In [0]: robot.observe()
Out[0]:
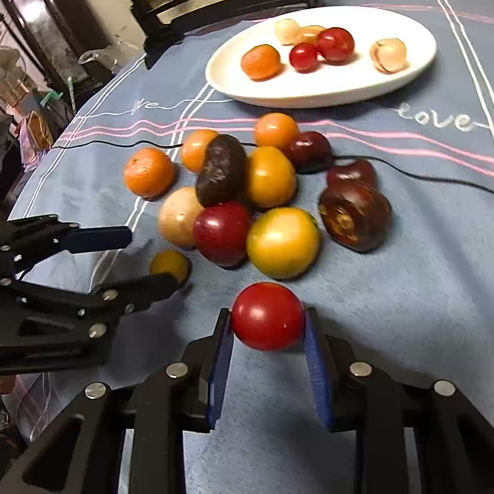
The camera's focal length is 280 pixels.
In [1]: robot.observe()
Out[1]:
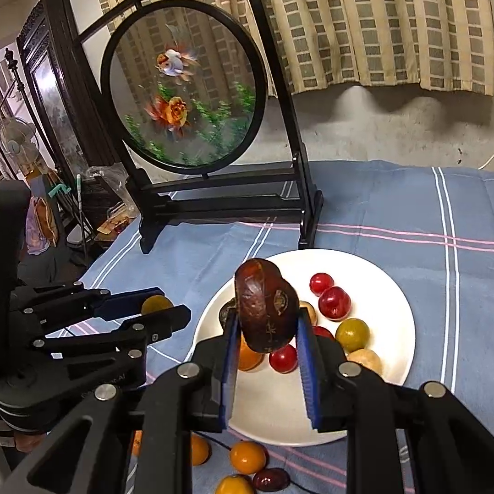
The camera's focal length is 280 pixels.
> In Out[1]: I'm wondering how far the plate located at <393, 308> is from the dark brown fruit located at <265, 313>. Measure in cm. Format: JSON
{"value_cm": 24.0}
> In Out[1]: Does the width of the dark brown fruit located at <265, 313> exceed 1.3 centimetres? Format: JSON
{"value": true}
